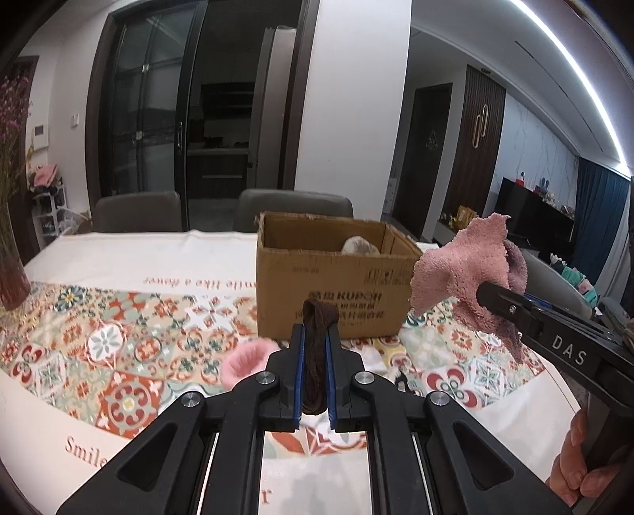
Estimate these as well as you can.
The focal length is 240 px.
Seen from the camera, the point at (186, 158) lies at a depth of 1305 mm.
Of the point at (351, 292) and the point at (153, 145), the one in front from the camera's view is the point at (351, 292).
In the depth comparison of the point at (230, 342) and the point at (475, 143), the closer one is the point at (230, 342).
Looking at the point at (304, 107) and the point at (306, 405), the camera sits closer to the point at (306, 405).
